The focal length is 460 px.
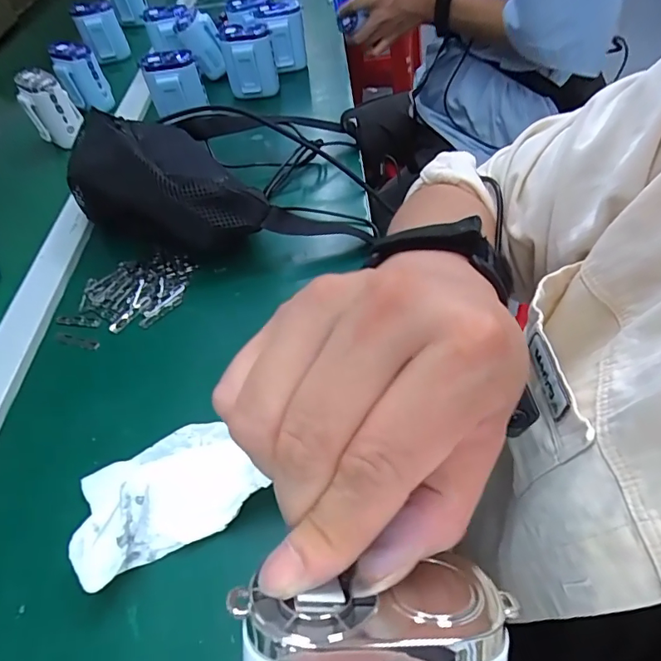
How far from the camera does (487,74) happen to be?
731mm

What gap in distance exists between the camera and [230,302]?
1.353 feet

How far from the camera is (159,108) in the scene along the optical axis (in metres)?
0.615

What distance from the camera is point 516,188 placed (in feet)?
0.914

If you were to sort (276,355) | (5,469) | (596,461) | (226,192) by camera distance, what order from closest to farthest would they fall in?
(276,355)
(596,461)
(5,469)
(226,192)

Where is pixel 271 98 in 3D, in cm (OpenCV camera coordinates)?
(-8.6, -33.4, 67.0)

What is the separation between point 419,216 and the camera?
324mm

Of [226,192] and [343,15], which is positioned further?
[343,15]

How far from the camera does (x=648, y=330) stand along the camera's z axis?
0.193 metres

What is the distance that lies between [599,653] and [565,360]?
0.131m

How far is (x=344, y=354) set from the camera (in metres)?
0.121

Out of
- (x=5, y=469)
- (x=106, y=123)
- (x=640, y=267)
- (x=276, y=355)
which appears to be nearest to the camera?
(x=276, y=355)

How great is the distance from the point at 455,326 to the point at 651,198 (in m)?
0.145

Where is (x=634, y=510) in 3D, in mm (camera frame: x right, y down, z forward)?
(113, 67, 174)

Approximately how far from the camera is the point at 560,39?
1.884 ft

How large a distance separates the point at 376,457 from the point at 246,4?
30.76 inches

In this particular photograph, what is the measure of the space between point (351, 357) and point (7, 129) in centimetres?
107.3

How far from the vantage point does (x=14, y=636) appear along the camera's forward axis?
25.8cm

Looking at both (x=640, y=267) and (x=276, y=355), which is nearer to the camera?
(x=276, y=355)

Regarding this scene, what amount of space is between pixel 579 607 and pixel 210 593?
185 millimetres

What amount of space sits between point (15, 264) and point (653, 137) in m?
0.993

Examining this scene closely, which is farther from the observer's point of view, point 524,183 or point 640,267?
point 524,183

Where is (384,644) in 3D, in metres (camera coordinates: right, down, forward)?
(0.012, 0.072, 0.107)
